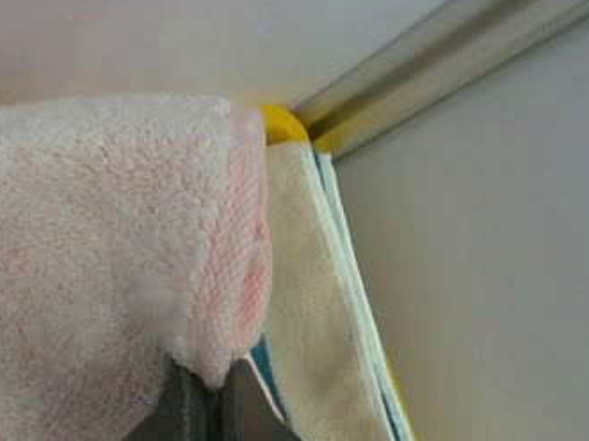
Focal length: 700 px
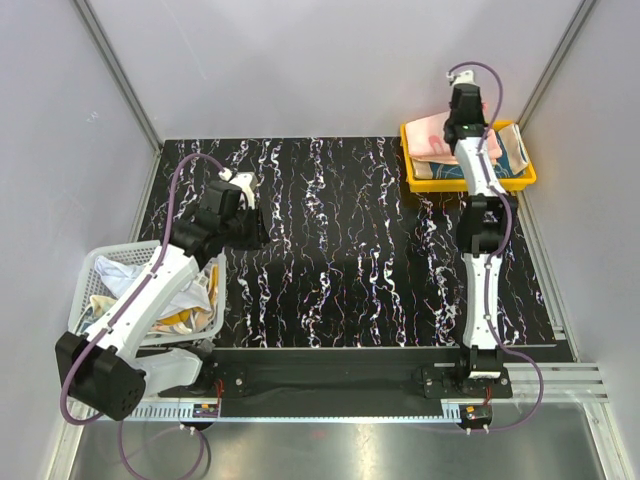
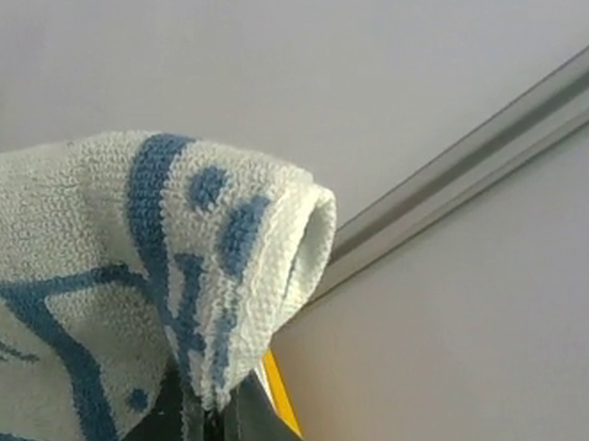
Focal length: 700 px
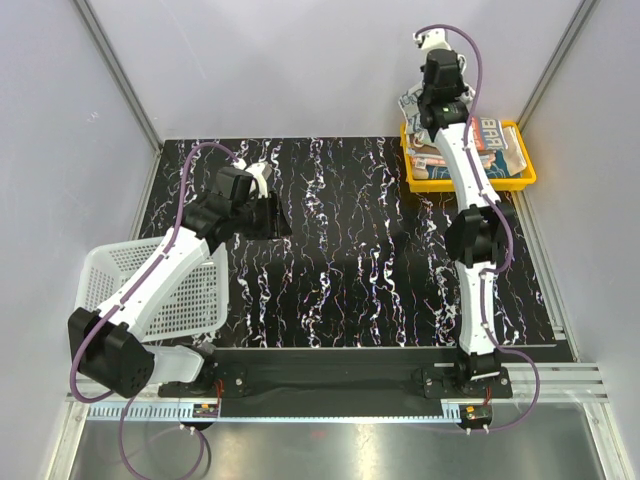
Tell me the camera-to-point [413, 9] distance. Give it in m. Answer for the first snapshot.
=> ~0.286 m.
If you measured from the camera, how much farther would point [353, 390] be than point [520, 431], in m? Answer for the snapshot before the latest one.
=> ~0.087 m.
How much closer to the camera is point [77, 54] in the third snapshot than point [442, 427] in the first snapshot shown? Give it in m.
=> 0.101 m.
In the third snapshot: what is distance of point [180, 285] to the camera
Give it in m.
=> ~0.119 m.
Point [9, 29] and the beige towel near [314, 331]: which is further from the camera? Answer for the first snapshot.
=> The beige towel near [314, 331].
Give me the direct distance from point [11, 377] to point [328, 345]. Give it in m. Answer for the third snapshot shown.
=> ~0.397 m.
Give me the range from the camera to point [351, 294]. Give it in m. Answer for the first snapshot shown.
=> ~0.315 m.
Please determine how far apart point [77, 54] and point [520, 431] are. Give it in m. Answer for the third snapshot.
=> ~0.333 m.
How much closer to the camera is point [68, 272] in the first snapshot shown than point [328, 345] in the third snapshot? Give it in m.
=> 0.392 m.
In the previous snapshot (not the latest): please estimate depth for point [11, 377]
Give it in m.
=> ~0.145 m.
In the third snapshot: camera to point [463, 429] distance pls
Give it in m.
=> ~0.447 m.
